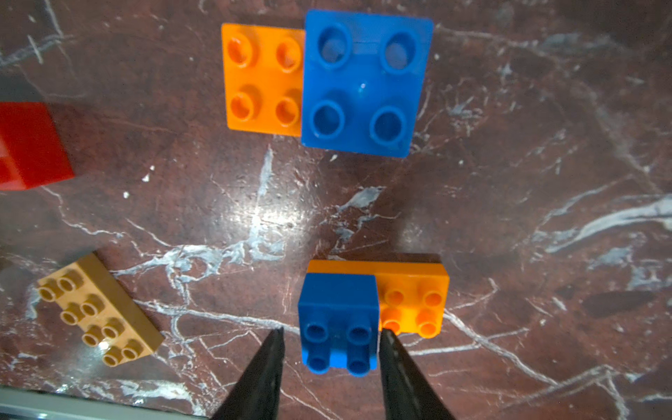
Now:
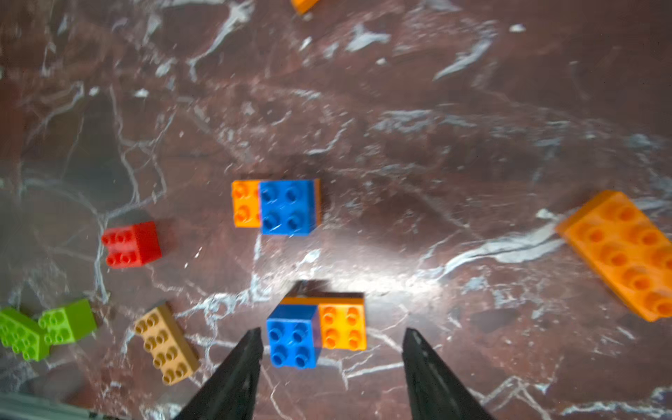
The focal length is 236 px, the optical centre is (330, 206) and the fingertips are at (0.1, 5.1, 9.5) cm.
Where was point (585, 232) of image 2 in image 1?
out of view
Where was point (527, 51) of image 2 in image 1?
out of view
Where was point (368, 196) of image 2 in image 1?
[497, 96]
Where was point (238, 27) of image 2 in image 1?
out of view
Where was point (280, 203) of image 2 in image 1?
[360, 74]
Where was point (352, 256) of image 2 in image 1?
[436, 203]
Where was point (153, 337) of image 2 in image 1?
[78, 304]
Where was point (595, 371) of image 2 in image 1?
out of view
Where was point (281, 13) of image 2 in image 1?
out of view
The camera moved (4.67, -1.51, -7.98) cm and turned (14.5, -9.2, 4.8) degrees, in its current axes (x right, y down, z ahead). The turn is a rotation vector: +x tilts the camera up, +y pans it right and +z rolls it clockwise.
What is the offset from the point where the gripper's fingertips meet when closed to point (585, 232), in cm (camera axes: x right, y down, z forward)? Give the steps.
In image 1: out of view, so can't triangulate
Estimated depth ≈ 13.0 cm
Right of the camera = (x − centre x) × depth / focal length = (585 − 330) × 13.0 / 236 = 14.0 cm
Down from the camera = (y − centre y) × depth / focal length = (232 − 206) × 13.0 / 236 = 1.4 cm
Offset = (right, down, depth) − fingertips = (14.0, 1.4, 13.0) − (0.1, 5.1, 9.5) = (13.9, -3.7, 3.5) cm
Between the fingers? no
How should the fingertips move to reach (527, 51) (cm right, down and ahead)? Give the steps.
In image 1: out of view, so can't triangulate
Estimated depth ≈ 13.3 cm
Right of the camera ≈ 11.2 cm
Down from the camera ≈ -8.1 cm
Offset = (right, down, depth) − fingertips = (11.2, -8.1, 13.3) − (0.1, 5.1, 9.5) = (11.1, -13.2, 3.8) cm
Between the fingers? no
